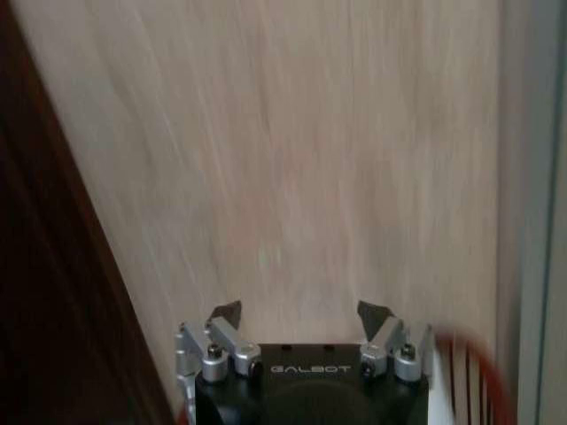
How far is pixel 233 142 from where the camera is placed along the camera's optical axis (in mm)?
328

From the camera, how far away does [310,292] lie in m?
0.38

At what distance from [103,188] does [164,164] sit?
96 millimetres

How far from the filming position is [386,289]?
363 mm

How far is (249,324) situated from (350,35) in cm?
30.4

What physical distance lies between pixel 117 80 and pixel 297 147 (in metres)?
0.21

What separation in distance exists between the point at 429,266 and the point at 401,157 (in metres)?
0.11

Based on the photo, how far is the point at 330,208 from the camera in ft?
1.11

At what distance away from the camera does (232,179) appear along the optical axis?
34.3 cm

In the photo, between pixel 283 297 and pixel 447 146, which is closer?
pixel 447 146

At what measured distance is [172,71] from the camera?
310mm

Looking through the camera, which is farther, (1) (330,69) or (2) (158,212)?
(2) (158,212)

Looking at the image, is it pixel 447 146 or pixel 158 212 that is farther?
pixel 158 212

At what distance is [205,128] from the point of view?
32.7cm

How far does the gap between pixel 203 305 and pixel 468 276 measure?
13.69 inches

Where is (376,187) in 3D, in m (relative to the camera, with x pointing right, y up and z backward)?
(0.100, 0.025, -0.323)

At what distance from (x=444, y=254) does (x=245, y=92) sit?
26.8cm

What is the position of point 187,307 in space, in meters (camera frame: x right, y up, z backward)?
(-0.147, -0.100, -0.417)

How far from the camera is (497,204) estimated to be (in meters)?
0.31

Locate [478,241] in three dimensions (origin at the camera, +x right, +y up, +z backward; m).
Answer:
(0.219, -0.022, -0.327)

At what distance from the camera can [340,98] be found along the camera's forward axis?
0.981ft
